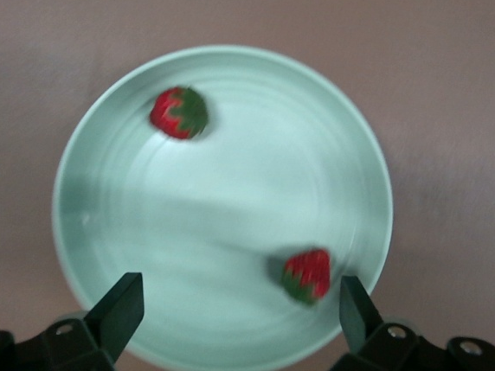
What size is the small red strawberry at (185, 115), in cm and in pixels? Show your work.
True span ≈ 3.0 cm
Edges: (158, 97), (203, 127)
Apparent span = sqrt((203 - 158)^2 + (127 - 97)^2) = 54 px
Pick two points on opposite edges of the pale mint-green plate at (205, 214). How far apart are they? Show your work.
True span ≈ 19.8 cm
Edges: (53, 208), (391, 208)
Apparent span = 391 - 53 = 338 px
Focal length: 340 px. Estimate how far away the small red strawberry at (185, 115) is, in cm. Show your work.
Distance from the camera = focal length * true span / apparent span = 340 * 3.0 / 54 = 18.9 cm
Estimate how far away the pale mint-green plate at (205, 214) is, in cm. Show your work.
Distance from the camera = focal length * true span / apparent span = 340 * 19.8 / 338 = 19.9 cm
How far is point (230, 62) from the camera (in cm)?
19.3
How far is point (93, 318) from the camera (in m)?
0.12
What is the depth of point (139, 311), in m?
0.15
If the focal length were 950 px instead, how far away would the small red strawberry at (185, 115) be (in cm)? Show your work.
Distance from the camera = focal length * true span / apparent span = 950 * 3.0 / 54 = 52.8 cm
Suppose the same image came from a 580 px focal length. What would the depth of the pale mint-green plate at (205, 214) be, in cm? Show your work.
Distance from the camera = focal length * true span / apparent span = 580 * 19.8 / 338 = 34.0 cm
